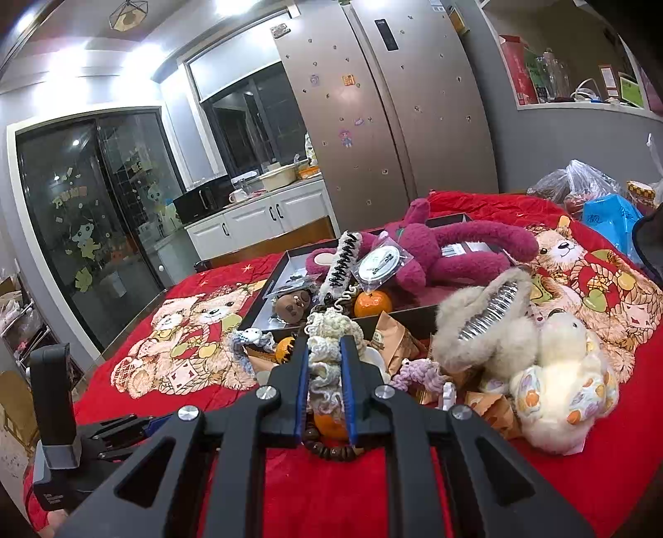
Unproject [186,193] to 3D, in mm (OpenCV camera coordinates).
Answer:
(-1148, -691, 1807)

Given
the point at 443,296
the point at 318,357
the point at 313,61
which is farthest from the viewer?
the point at 313,61

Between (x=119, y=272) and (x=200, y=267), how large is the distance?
4.225ft

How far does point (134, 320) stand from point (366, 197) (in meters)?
1.121

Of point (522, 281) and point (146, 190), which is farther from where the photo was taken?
point (146, 190)

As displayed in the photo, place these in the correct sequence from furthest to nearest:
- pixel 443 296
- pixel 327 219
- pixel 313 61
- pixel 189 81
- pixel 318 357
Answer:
pixel 189 81 → pixel 313 61 → pixel 327 219 → pixel 443 296 → pixel 318 357

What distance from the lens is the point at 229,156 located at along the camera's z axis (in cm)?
206.9

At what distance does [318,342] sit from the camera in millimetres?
119

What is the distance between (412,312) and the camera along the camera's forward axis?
0.697 feet

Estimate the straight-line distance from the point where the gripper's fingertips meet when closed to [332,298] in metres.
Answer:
0.137

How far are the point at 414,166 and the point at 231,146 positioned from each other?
1745 millimetres

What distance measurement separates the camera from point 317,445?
160 millimetres

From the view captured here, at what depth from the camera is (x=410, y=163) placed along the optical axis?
109.0 cm

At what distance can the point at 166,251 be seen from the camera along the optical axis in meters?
1.912

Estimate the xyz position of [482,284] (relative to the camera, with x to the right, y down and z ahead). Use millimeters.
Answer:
(167, 8, 232)

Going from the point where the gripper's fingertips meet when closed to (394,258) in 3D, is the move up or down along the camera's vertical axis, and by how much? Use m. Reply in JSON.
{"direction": "up", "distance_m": 0.055}

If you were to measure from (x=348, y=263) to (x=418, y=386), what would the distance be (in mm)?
179

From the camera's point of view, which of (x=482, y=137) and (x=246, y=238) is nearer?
(x=482, y=137)

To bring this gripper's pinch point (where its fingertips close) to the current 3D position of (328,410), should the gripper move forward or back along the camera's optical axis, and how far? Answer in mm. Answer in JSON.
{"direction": "back", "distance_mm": 25}

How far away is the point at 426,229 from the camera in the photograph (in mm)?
288

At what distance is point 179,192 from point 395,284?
8.181 ft

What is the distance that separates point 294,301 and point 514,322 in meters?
0.230

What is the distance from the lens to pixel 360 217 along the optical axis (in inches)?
50.59

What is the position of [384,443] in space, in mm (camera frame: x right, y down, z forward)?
(18, 49, 62)

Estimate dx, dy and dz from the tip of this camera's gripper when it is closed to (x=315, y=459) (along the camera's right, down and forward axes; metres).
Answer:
(-0.008, 0.101, 0.026)

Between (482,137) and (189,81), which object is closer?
(482,137)

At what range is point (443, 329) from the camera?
16.1cm
